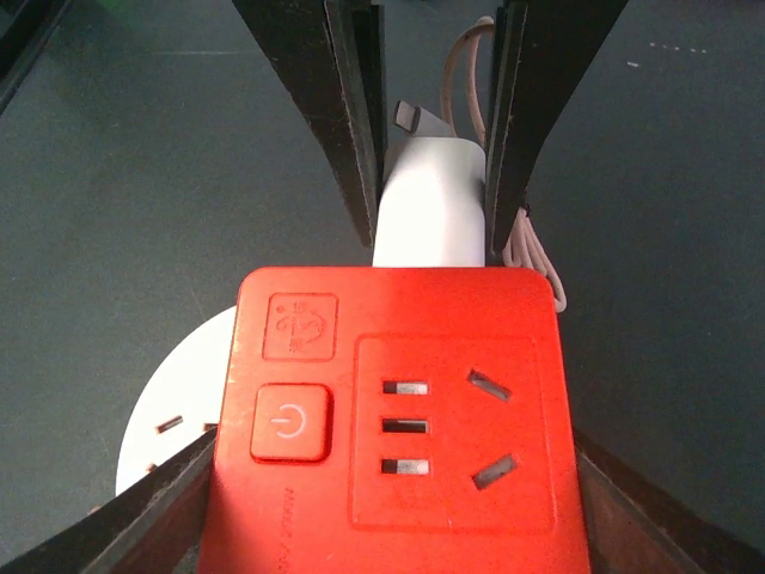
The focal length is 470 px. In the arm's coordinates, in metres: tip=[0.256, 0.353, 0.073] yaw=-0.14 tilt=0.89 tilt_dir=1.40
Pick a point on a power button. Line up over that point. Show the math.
Power button: at (291, 411)
Where the gripper would land: (391, 451)
Gap right in the picture: about -0.018 m
Gap up in the picture: about 0.004 m
Picture right, in the arm's axes = (cos(yaw), sin(yaw)) = (cos(-0.14), sin(-0.14)) = (0.990, -0.140)
Picture up, in the arm's axes = (-sin(yaw), cos(yaw)) = (0.140, 0.990)
Move = gap right * picture right + gap up * picture up = -0.018 * (0.990, -0.140) + 0.004 * (0.140, 0.990) = (-0.017, 0.006) m
New position = tip + move = (0.256, 0.353) + (-0.017, 0.006) = (0.239, 0.359) m
Length of the move = sqrt((-0.017)^2 + 0.006^2) = 0.018 m
Lined up already (within 0.02 m)? 0.018 < 0.02, so yes
